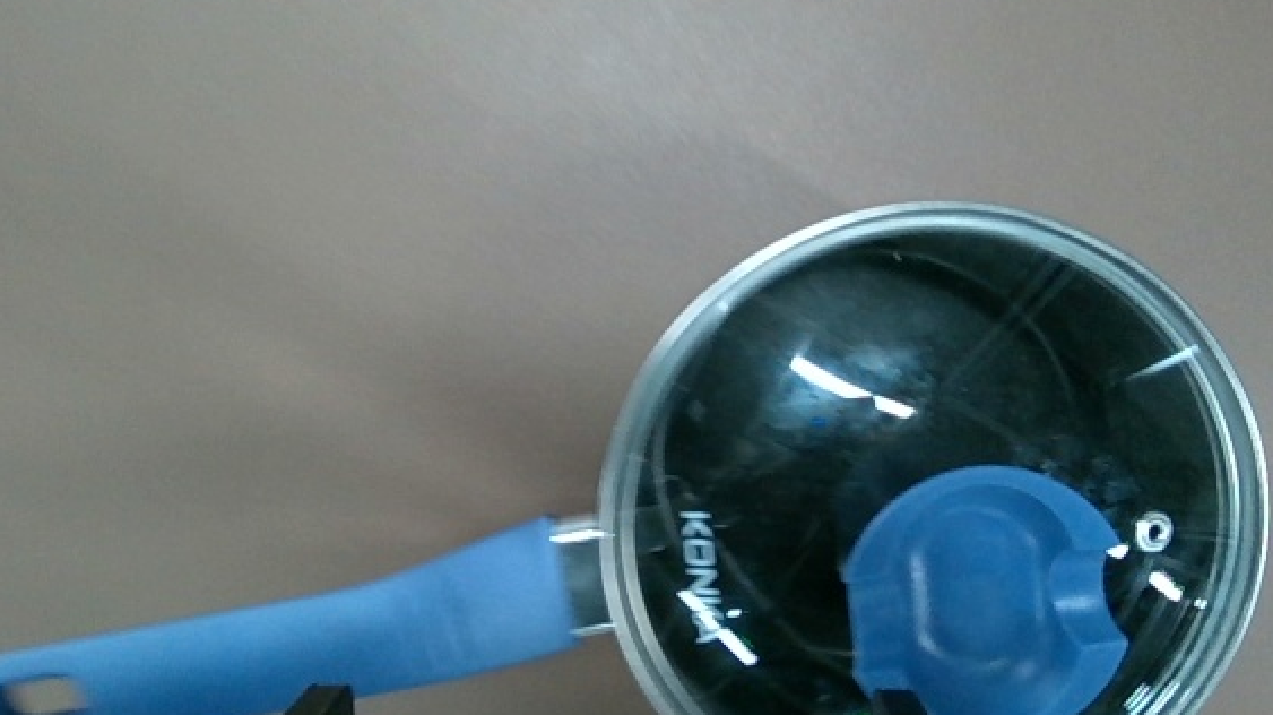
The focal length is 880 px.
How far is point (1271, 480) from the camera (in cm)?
31.1
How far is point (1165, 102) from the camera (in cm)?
29.3
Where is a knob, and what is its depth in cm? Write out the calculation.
Location: (984, 600)
Opposite edges: (851, 621), (1107, 594)
Apparent size = sqrt((1107 - 851)^2 + (621 - 594)^2) = 257 px
Physical size ≈ 5.5 cm
Depth = focal length * physical size / apparent size = 880 * 5.5 / 257 = 18.8 cm
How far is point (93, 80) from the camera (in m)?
0.306
